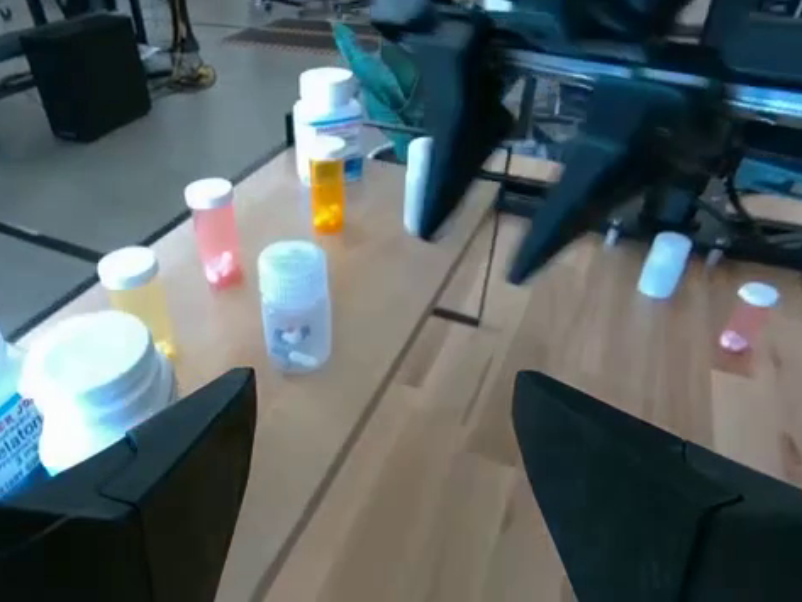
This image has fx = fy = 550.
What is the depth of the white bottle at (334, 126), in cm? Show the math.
Real size ≈ 5.1 cm
Opposite edges: (294, 126), (360, 126)
Apparent size = 360 - 294 = 66 px
Depth = focal length × real size / apparent size = 550 × 5.1 / 66 = 42.5 cm
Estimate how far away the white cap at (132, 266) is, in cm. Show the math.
Real size ≈ 2.7 cm
Opposite edges: (99, 278), (157, 258)
Apparent size = √((157 - 99)² + (278 - 258)²) = 61 px
Depth = focal length × real size / apparent size = 550 × 2.7 / 61 = 24.3 cm
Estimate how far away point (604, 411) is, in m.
0.086
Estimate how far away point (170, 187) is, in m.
2.714
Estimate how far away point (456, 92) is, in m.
0.230
